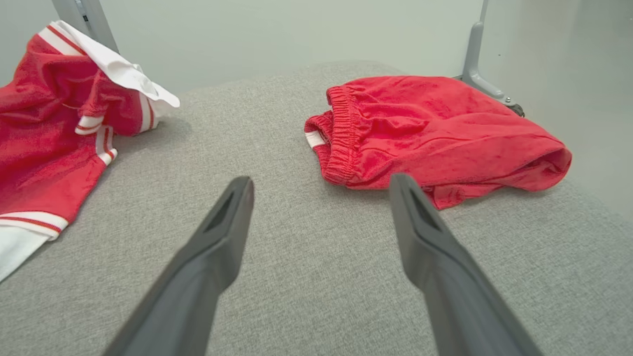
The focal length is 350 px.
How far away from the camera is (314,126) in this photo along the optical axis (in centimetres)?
32.3

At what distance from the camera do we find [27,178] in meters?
0.267

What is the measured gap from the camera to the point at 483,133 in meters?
0.262

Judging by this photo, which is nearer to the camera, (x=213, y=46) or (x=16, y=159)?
(x=16, y=159)

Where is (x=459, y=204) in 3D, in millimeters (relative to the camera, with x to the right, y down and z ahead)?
(108, 20, 266)

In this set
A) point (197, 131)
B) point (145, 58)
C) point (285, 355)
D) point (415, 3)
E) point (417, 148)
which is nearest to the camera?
point (285, 355)

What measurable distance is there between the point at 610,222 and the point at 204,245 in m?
0.292

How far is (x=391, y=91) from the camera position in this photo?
1.096ft

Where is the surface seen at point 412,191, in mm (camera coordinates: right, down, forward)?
(28, 4, 101)

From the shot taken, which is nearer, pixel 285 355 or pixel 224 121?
pixel 285 355

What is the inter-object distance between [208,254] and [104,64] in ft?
0.835

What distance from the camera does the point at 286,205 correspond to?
10.41 inches

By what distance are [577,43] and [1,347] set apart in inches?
101.40

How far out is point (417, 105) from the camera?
345mm

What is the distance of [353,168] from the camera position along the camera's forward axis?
252 mm

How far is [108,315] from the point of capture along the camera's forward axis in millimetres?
201

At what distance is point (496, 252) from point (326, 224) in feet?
0.375

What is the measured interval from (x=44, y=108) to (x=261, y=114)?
19.3 centimetres

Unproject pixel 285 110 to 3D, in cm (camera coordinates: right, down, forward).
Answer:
(-3.4, -7.4, 37.5)

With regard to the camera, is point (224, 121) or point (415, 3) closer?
point (224, 121)

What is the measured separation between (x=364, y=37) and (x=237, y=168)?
0.623 meters

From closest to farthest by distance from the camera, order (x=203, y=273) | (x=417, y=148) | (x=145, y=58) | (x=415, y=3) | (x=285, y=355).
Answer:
(x=203, y=273), (x=285, y=355), (x=417, y=148), (x=145, y=58), (x=415, y=3)

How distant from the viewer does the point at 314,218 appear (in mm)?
253
